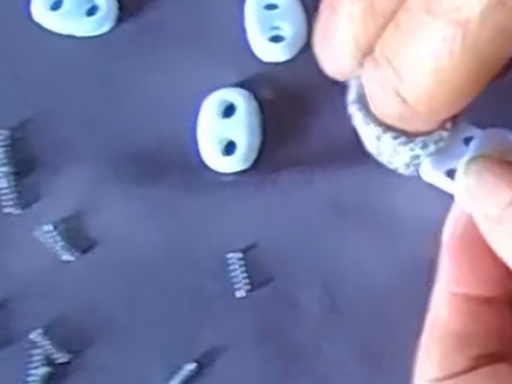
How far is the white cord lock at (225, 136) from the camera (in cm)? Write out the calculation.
Edges: (229, 86), (229, 175)
Actual size: about 2.4 cm
Size in the image = 175 - 86 = 89 px
Focal length: about 940 px
Distance from the camera = focal length * actual size / size in the image = 940 * 2.4 / 89 = 25.3 cm
